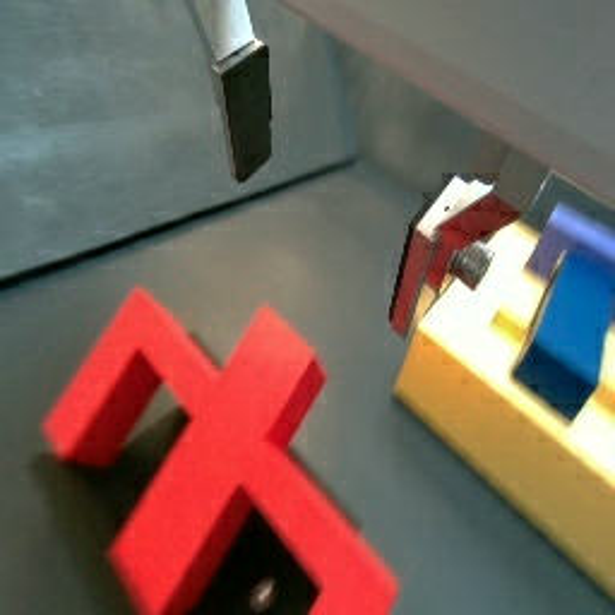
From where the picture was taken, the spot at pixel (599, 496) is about 21.0 cm away.
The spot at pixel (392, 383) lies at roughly 29.7 cm from the camera.
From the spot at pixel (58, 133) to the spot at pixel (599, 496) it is 42.0 cm.
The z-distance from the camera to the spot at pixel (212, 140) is 40.2 cm.
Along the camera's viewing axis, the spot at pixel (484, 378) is 23.7 cm out.
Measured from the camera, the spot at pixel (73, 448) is 17.2 cm away.
